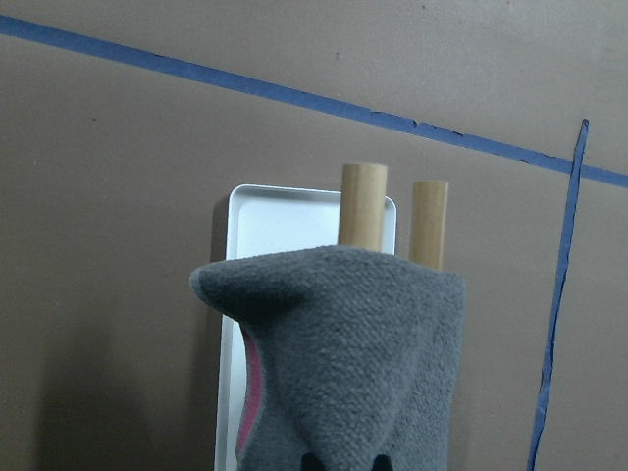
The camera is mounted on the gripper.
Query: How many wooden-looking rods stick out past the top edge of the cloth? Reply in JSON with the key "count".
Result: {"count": 2}
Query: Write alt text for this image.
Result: A fuzzy grey cloth partly covers a pale tray on a brown surface marked with blue tape.
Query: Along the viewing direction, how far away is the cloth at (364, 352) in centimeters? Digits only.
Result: 12.6
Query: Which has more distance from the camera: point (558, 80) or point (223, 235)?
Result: point (558, 80)
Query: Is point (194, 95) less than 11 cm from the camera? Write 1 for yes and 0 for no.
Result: 0
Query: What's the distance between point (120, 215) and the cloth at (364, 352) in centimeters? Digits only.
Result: 18.8
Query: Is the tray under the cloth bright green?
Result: No, the tray is white.
